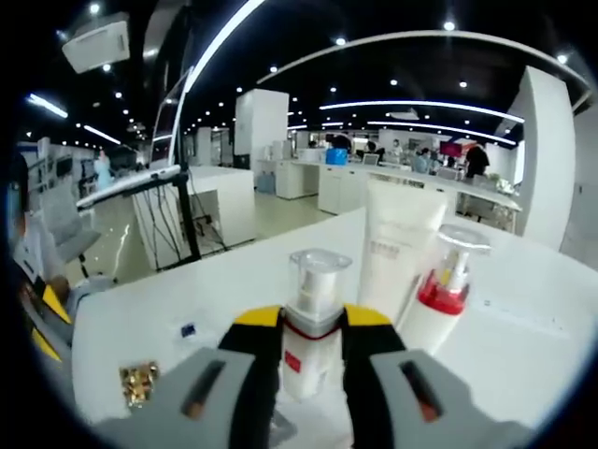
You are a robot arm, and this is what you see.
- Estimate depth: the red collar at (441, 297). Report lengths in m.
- 0.10 meters
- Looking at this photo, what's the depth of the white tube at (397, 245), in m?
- 0.12 meters
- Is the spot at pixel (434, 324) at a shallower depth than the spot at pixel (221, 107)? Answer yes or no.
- yes
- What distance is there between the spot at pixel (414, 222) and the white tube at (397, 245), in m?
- 0.02 meters
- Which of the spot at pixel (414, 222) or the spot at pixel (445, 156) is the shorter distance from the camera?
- the spot at pixel (414, 222)
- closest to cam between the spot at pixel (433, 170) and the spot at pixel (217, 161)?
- the spot at pixel (433, 170)
